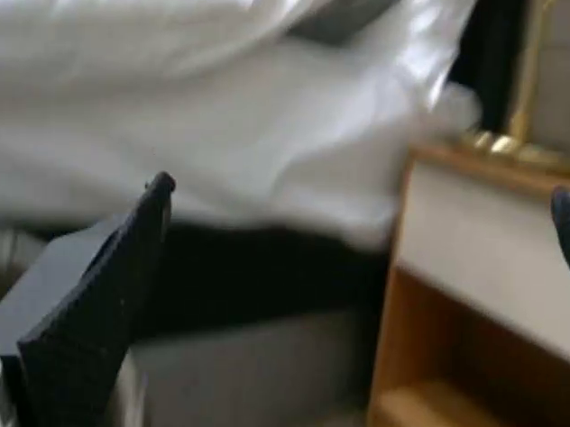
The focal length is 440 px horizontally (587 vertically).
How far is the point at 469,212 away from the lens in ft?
2.101

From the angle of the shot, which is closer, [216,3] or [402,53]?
[216,3]

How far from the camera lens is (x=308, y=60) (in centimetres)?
66.0

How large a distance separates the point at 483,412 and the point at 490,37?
581mm

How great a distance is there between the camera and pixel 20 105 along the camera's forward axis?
0.456 metres

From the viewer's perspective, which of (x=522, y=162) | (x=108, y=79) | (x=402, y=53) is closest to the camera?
(x=108, y=79)

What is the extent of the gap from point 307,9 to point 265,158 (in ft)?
0.559

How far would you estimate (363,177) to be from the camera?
718mm

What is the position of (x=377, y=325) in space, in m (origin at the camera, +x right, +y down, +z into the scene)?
(0.191, 0.173, 0.898)

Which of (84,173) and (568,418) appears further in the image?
(568,418)

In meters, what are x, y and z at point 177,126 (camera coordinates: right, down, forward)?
(-0.130, -0.080, 0.553)

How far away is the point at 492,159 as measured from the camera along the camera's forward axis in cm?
65.6

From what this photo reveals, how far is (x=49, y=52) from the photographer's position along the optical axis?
444 millimetres

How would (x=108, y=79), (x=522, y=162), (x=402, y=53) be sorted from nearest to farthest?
1. (x=108, y=79)
2. (x=522, y=162)
3. (x=402, y=53)

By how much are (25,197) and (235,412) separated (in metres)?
0.394

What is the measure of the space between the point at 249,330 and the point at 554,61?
695 mm

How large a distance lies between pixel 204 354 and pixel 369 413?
0.346 m

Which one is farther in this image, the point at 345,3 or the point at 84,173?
the point at 345,3

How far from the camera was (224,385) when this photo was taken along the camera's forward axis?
2.262 ft

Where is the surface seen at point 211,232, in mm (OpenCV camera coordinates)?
(-102, 20, 638)

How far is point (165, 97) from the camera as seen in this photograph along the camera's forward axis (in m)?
0.536

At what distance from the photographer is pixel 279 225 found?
703mm

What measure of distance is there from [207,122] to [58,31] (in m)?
0.183
